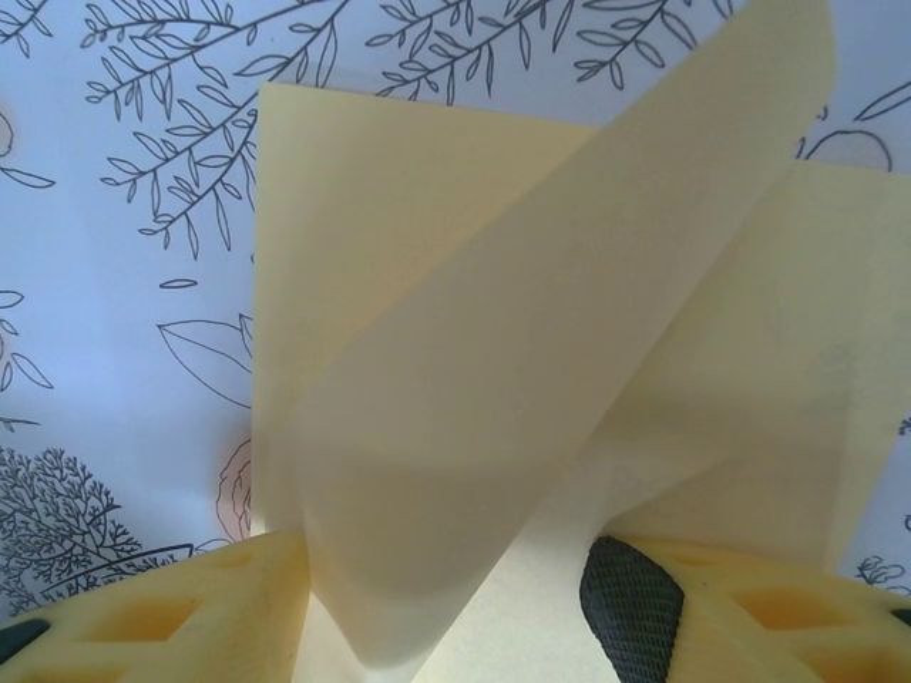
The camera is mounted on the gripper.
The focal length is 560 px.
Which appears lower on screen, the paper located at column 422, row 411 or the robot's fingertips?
The robot's fingertips.

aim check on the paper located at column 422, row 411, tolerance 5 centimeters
Yes.

